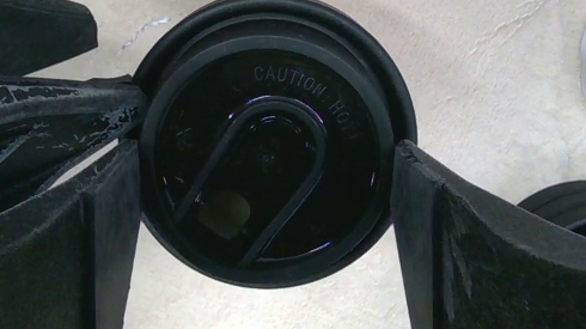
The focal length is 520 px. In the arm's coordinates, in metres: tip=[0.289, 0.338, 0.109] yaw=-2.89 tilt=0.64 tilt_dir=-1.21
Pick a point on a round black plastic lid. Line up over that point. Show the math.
Round black plastic lid: pixel (279, 120)
Spot straight below the gripper: (267, 151)
Error right in the image ≈ 0.004 m
Error up in the image ≈ 0.011 m
Image right, in the arm's axes = (cos(yaw), sin(yaw)) = (cos(-2.89), sin(-2.89)) = (-0.969, -0.249)
Image up, in the arm's axes = (-sin(yaw), cos(yaw)) = (0.249, -0.969)
Move = error right × image right + error up × image up = 0.004 × (-0.969, -0.249) + 0.011 × (0.249, -0.969) = (-0.001, -0.012) m
Goal = tip + move = (0.289, 0.338) + (-0.001, -0.012) = (0.288, 0.326) m
Distance to move = √((-0.001)² + (-0.012)²) = 0.012 m
Lined up before the move (within 0.02 m)? 0.012 < 0.02, so yes
